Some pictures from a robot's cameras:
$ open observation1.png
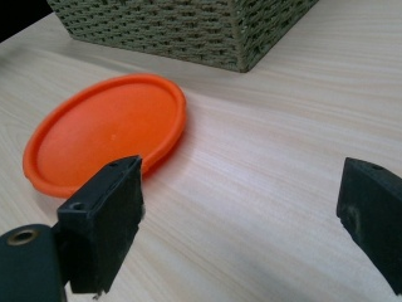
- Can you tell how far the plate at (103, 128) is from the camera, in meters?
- 0.269 metres
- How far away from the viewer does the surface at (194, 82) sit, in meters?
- 0.288 metres
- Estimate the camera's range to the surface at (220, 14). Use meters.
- 0.240 metres
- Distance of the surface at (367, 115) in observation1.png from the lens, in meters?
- 0.194 metres
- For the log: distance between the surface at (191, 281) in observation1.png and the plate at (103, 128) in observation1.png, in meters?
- 0.172 metres
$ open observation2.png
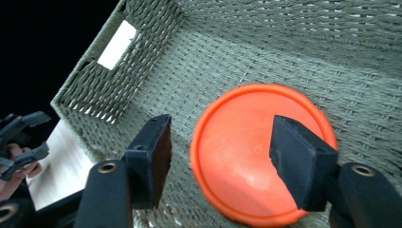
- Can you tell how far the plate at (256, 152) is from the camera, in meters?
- 0.224 metres
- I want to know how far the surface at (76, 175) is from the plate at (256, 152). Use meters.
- 0.373 metres
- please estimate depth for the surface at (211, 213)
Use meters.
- 0.237 metres
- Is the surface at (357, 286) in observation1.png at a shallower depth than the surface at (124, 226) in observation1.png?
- no
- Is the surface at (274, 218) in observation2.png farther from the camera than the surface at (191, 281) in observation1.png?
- yes
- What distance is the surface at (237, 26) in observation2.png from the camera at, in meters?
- 0.321 metres
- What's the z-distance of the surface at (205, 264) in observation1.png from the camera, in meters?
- 0.160 metres
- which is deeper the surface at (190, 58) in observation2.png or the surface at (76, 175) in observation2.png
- the surface at (76, 175) in observation2.png
